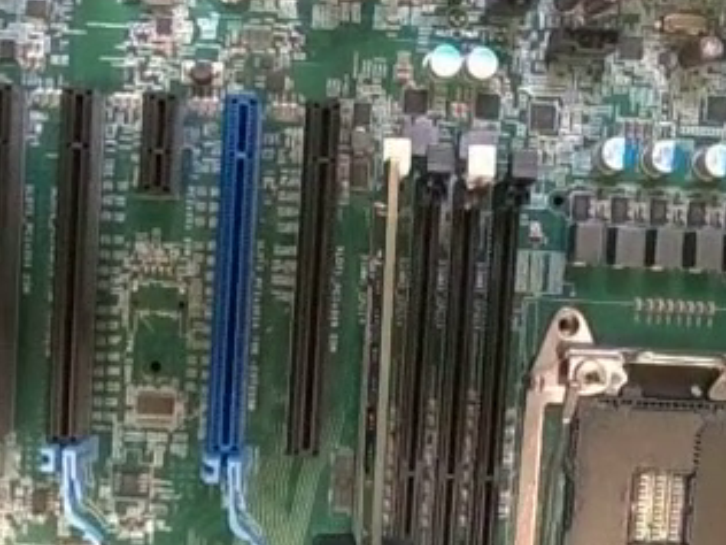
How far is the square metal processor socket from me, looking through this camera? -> 244 mm
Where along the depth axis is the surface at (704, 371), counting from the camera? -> 244 mm
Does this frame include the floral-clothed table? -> no
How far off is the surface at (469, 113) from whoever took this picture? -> 238 mm
